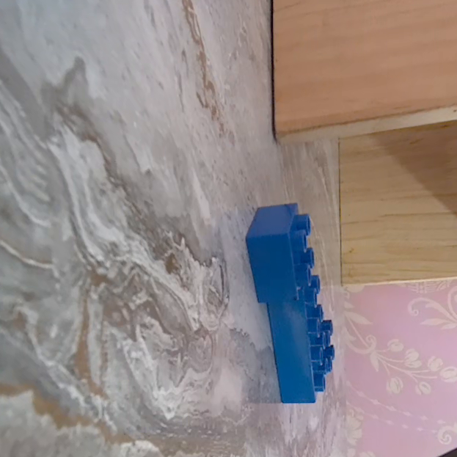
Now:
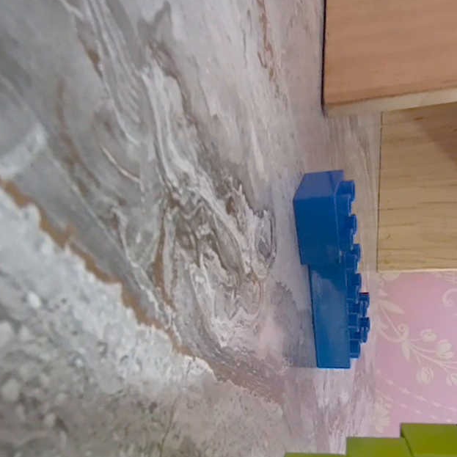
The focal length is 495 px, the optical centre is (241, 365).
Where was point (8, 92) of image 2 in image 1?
out of view
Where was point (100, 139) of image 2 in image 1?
out of view
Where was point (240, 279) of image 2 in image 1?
[188, 339]
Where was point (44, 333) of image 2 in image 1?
out of view
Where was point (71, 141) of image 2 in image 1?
out of view
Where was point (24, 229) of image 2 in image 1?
out of view
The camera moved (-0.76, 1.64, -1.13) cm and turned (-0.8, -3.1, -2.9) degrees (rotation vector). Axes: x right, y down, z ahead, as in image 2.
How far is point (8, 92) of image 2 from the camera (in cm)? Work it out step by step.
In image 1: out of view, so can't triangulate
Depth by eye ≈ 7.1 cm
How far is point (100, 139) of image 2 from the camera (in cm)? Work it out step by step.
In image 1: out of view, so can't triangulate
Depth by eye ≈ 9.1 cm
